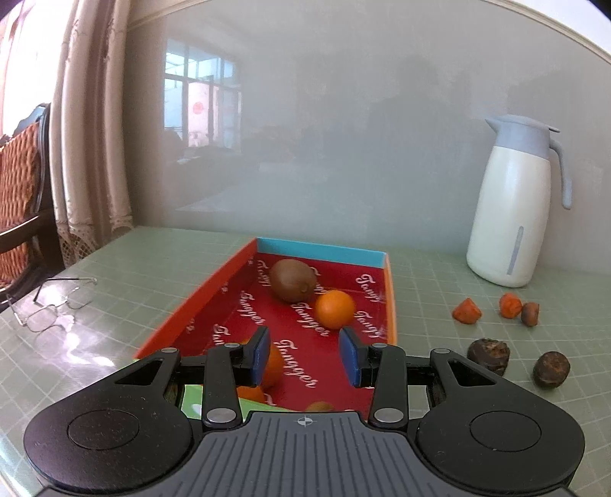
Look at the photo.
**Question:** Could you tell me how far apart the red box at (214, 306) and the brown kiwi at (293, 280) really are? Answer in a sentence.
**Answer:** They're about 8.9 cm apart.

**Question:** Length of the straight line joining the grey lid at (523, 136) and the orange at (335, 309)? Tell me briefly.
**Answer:** Somewhere around 36.1 cm.

**Question:** What distance is the orange at (335, 309) from the camera at? Answer in a sentence.
**Answer:** It's about 27.3 cm away.

